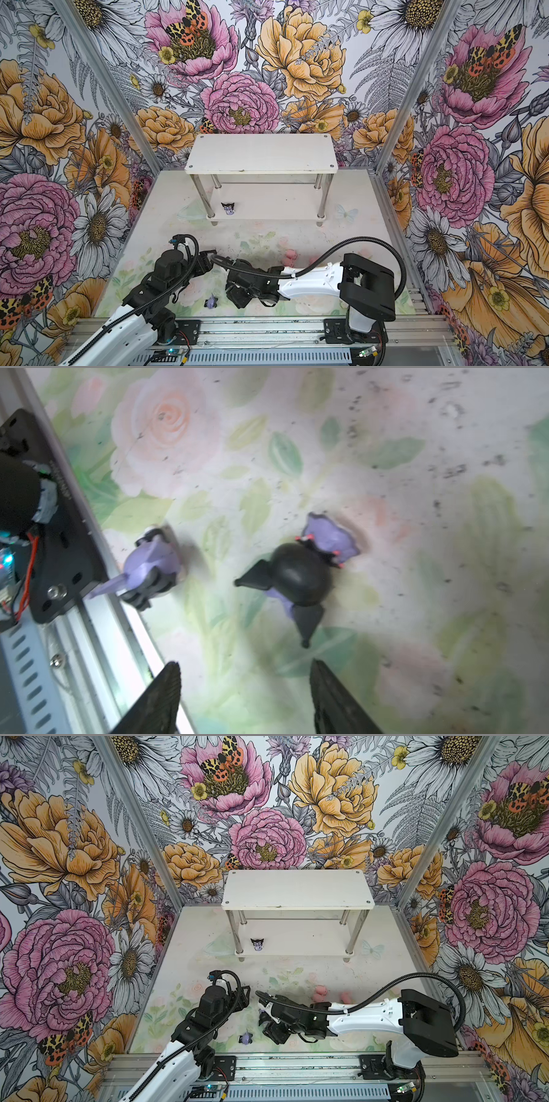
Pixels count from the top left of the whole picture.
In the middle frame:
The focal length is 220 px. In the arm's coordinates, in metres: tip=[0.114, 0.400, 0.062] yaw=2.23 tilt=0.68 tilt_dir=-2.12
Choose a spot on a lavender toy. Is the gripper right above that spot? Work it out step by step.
Lavender toy: at (152, 566)
Spot straight below the gripper: (264, 643)
Gap right in the picture ≈ -0.057 m
Gap up in the picture ≈ 0.044 m
Picture right, in the arm's axes = (cos(yaw), sin(yaw)) = (cos(2.23), sin(2.23)) = (-0.612, 0.790)
Picture up, in the arm's axes = (-sin(yaw), cos(yaw)) = (-0.790, -0.612)
Move = gap right · picture right + gap up · picture up = -0.057 · (-0.612, 0.790) + 0.044 · (-0.790, -0.612) = (0.000, -0.072) m
Target = tip + move = (0.114, 0.400) + (0.000, -0.072) = (0.114, 0.328) m
Length of the move = √(0.000² + (-0.072)²) = 0.072 m
Lined up (within 0.02 m)? 0.072 ≥ 0.02, so no
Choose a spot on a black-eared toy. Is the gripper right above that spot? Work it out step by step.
Black-eared toy: at (301, 576)
Spot straight below the gripper: (264, 643)
Gap right in the picture ≈ 0.026 m
Gap up in the picture ≈ 0.038 m
Picture right, in the arm's axes = (cos(yaw), sin(yaw)) = (cos(2.23), sin(2.23)) = (-0.612, 0.790)
Picture up, in the arm's axes = (-sin(yaw), cos(yaw)) = (-0.790, -0.612)
Move = gap right · picture right + gap up · picture up = 0.026 · (-0.612, 0.790) + 0.038 · (-0.790, -0.612) = (-0.046, -0.003) m
Target = tip + move = (0.114, 0.400) + (-0.046, -0.003) = (0.068, 0.397) m
Length of the move = √((-0.046)² + (-0.003)²) = 0.046 m
Lined up (within 0.02 m)? 0.046 ≥ 0.02, so no
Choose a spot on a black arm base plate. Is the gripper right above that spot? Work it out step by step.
Black arm base plate: at (45, 527)
Spot straight below the gripper: (264, 643)
Gap right in the picture ≈ -0.187 m
Gap up in the picture ≈ 0.080 m
Picture right, in the arm's axes = (cos(yaw), sin(yaw)) = (cos(2.23), sin(2.23)) = (-0.612, 0.790)
Picture up, in the arm's axes = (-sin(yaw), cos(yaw)) = (-0.790, -0.612)
Move = gap right · picture right + gap up · picture up = -0.187 · (-0.612, 0.790) + 0.080 · (-0.790, -0.612) = (0.051, -0.197) m
Target = tip + move = (0.114, 0.400) + (0.051, -0.197) = (0.165, 0.203) m
Length of the move = √(0.051² + (-0.197)²) = 0.203 m
Lined up (within 0.02 m)? 0.203 ≥ 0.02, so no
